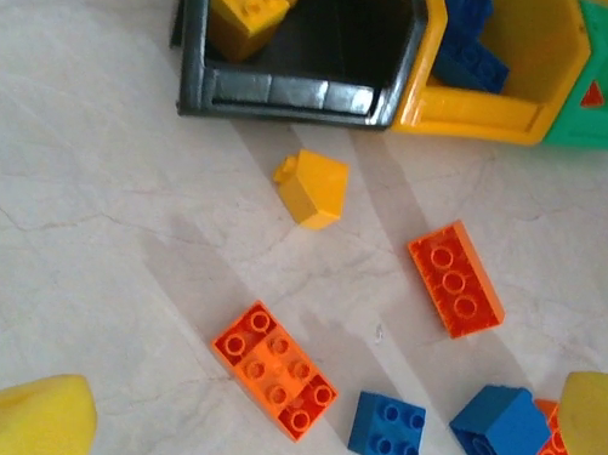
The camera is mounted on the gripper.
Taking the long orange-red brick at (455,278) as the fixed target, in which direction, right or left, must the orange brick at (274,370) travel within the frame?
right
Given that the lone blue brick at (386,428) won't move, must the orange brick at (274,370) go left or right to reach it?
right
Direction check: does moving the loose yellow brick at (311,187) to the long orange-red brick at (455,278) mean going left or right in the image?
right
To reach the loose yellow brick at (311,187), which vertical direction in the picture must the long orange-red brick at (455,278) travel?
up
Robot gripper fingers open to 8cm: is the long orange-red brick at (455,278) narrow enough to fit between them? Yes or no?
Yes
